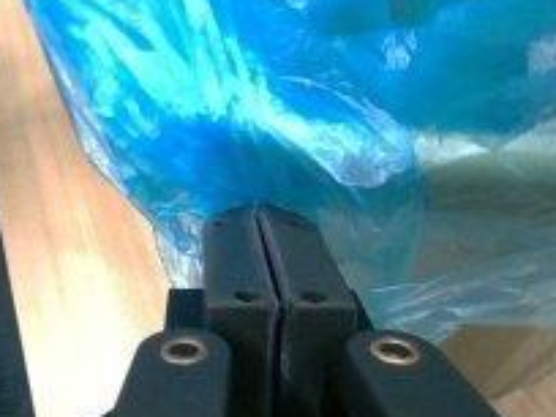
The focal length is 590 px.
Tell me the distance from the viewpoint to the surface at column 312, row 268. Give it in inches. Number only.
3.5
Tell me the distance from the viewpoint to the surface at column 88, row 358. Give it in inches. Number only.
11.2
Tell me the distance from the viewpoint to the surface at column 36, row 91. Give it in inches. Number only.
15.9
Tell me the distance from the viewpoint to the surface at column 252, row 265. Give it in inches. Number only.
3.5
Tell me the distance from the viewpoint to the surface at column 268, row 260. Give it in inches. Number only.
3.7
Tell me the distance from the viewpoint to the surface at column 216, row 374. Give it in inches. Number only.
2.6
